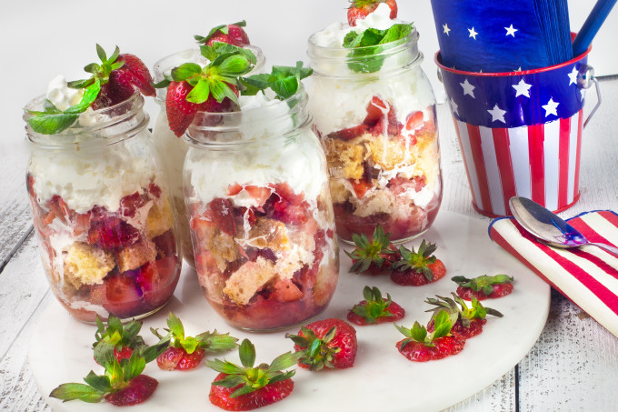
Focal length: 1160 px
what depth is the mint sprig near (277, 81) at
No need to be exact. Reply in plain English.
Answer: The mint sprig near (277, 81) sits 55 centimeters from the camera.
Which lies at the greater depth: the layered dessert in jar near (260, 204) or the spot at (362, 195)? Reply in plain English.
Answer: Ranking the layered dessert in jar near (260, 204) and the spot at (362, 195) by depth, the farther comes out as the spot at (362, 195).
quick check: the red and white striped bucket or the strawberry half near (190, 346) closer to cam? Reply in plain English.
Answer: The red and white striped bucket and the strawberry half near (190, 346) differ in depth, and the closer of them is the strawberry half.
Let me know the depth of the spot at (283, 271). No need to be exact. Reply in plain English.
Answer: Seen from the camera, the spot at (283, 271) lies at a depth of 57 centimeters.
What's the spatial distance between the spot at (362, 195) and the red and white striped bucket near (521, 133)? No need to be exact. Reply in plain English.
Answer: The distance from the spot at (362, 195) to the red and white striped bucket near (521, 133) is 11 centimeters.
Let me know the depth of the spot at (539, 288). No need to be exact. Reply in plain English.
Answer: Seen from the camera, the spot at (539, 288) lies at a depth of 61 centimeters.
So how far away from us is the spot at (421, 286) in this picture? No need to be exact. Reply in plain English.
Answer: The photo places the spot at (421, 286) at a depth of 63 centimeters.
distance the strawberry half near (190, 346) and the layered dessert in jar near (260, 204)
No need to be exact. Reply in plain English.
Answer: Between the strawberry half near (190, 346) and the layered dessert in jar near (260, 204), the distance is 8 centimeters.
